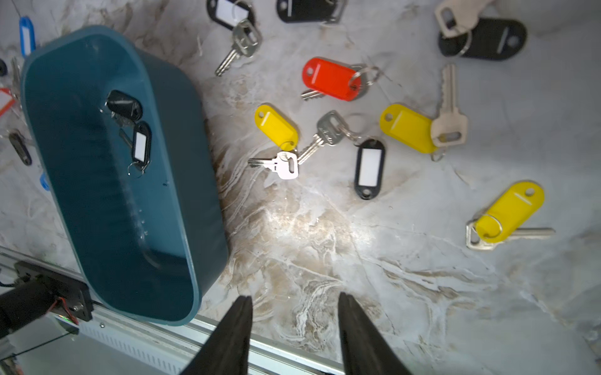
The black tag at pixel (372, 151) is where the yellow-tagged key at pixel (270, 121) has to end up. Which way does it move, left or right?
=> Right.
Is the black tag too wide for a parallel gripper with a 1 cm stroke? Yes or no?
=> Yes.
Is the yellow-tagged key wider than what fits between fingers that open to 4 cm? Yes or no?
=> No.
